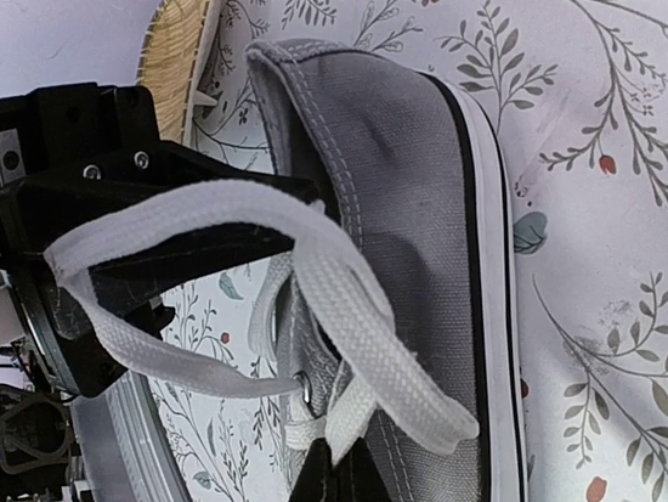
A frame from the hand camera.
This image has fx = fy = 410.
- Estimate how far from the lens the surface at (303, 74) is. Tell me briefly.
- The camera is separated from the surface at (303, 74) by 10.6 cm.
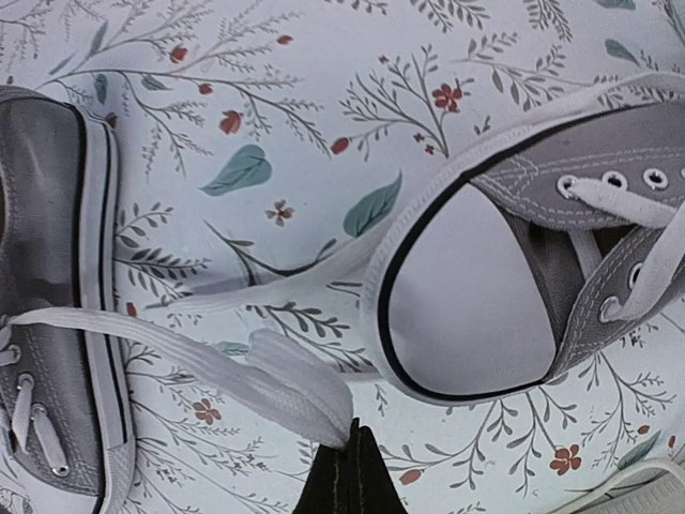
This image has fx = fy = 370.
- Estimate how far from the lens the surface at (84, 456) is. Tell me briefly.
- The camera is separated from the surface at (84, 456) by 13.3 cm.
